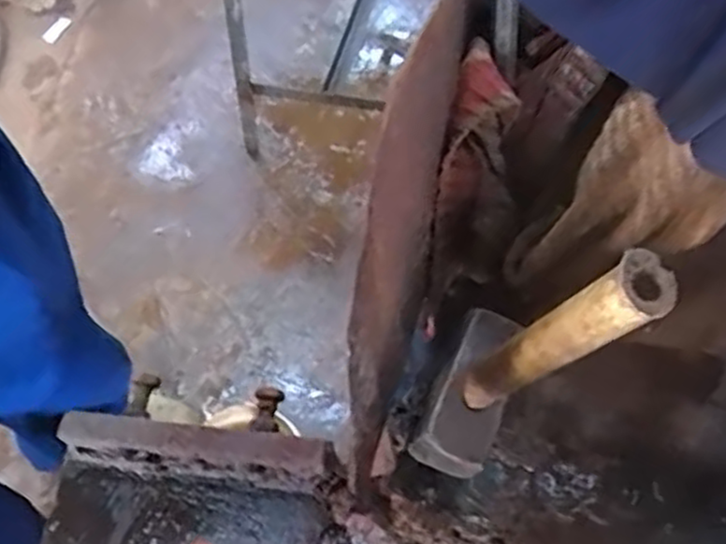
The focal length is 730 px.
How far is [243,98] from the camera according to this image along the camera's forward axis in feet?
4.474

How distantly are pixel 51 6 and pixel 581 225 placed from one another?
168.1cm

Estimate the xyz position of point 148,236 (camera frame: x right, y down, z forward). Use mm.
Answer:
(-417, -68, 1428)

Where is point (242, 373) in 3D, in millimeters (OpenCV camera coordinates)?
(-206, 174, 1257)

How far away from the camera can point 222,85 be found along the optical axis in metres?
1.618

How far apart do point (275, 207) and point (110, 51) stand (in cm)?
66.2

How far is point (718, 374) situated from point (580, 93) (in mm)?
191

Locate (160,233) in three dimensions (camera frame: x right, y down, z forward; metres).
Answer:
(-0.385, -0.074, 1.398)

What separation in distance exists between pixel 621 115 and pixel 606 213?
0.182ft

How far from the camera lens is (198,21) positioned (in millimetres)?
1781

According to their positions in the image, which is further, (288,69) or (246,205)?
(288,69)

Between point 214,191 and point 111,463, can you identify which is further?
point 214,191

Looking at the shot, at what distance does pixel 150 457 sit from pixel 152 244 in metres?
1.021

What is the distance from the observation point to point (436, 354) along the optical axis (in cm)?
48.9

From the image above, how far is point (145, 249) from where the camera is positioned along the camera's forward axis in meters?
1.413

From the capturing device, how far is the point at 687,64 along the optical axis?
0.178 m

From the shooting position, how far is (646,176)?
0.390 metres

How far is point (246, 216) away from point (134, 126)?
336 mm

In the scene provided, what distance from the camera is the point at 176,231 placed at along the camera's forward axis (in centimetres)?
143.6

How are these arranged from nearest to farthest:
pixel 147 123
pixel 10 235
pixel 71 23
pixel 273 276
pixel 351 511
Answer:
1. pixel 351 511
2. pixel 10 235
3. pixel 273 276
4. pixel 147 123
5. pixel 71 23

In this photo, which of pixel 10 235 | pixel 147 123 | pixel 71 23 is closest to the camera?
pixel 10 235

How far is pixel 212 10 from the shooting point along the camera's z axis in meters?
1.746

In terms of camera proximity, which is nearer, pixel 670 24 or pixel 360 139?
pixel 670 24
